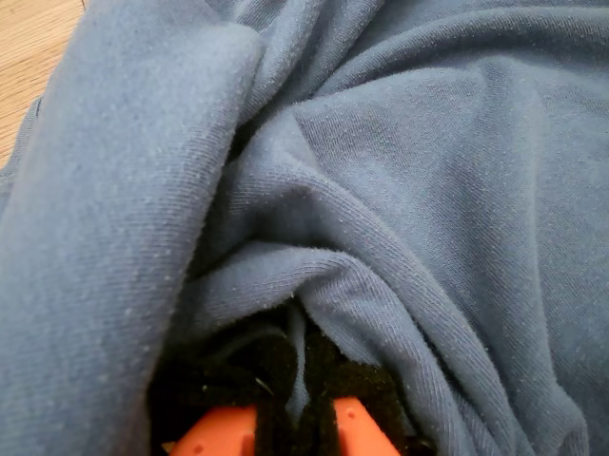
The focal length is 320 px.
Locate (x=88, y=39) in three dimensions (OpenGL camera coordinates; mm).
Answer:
(-43, 43, -74)

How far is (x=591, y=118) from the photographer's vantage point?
10.5 cm

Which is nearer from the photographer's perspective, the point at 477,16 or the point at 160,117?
the point at 160,117

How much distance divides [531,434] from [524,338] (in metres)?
0.025

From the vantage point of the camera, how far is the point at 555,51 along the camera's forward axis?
112 mm

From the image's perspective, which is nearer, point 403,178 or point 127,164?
point 127,164

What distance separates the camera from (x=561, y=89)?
0.108 meters

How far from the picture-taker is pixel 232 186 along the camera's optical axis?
3.53 inches

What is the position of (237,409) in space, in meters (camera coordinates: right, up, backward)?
(-0.009, -0.043, -0.076)

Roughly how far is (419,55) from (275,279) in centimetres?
9.5

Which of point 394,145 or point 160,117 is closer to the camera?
point 160,117

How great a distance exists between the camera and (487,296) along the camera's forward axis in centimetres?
9.0

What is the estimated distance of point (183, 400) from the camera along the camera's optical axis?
76mm

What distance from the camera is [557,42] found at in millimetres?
110

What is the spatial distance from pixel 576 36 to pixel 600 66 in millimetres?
13

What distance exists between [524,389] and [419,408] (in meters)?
0.031

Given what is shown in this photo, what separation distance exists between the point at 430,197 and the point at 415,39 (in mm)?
57

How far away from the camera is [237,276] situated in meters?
0.088

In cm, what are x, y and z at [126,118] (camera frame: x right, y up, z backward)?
(-3.2, 2.3, -6.8)

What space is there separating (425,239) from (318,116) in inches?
1.98

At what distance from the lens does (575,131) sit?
0.341ft
